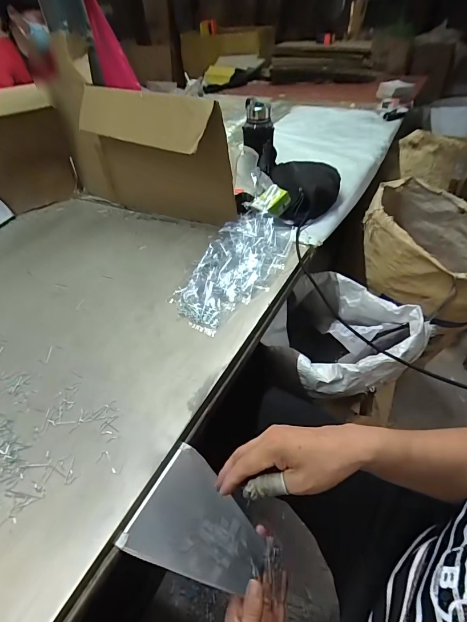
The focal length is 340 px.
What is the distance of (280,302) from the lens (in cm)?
59.2

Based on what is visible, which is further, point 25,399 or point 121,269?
point 121,269

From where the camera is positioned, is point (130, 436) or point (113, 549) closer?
point (113, 549)

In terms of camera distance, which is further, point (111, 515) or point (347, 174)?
point (347, 174)

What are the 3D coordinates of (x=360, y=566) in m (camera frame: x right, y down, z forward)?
(0.151, 0.304, 0.400)

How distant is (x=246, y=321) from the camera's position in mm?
546

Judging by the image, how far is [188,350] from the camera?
50.4cm

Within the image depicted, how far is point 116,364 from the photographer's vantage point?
0.50 m

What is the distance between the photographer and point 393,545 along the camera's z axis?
1.312 feet

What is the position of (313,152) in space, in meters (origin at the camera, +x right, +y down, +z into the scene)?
(0.276, -0.550, 1.169)

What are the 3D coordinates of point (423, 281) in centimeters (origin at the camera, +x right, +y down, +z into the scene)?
(46.0, -7.3, 81.6)

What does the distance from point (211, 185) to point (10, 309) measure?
454mm

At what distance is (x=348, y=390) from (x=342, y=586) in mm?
293

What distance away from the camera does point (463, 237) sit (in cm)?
96.2

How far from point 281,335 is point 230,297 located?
23.7cm

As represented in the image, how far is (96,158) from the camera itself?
84.4cm

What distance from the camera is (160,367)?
19.06 inches

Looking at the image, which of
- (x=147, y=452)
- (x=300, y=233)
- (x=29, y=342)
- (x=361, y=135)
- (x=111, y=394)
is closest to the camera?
(x=147, y=452)

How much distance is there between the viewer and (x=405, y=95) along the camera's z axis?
1784mm

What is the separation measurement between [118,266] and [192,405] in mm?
371

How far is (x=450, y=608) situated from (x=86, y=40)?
104.8cm

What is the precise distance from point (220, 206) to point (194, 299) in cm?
32.2

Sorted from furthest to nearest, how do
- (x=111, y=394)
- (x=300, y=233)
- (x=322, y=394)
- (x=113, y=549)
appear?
(x=300, y=233), (x=322, y=394), (x=111, y=394), (x=113, y=549)
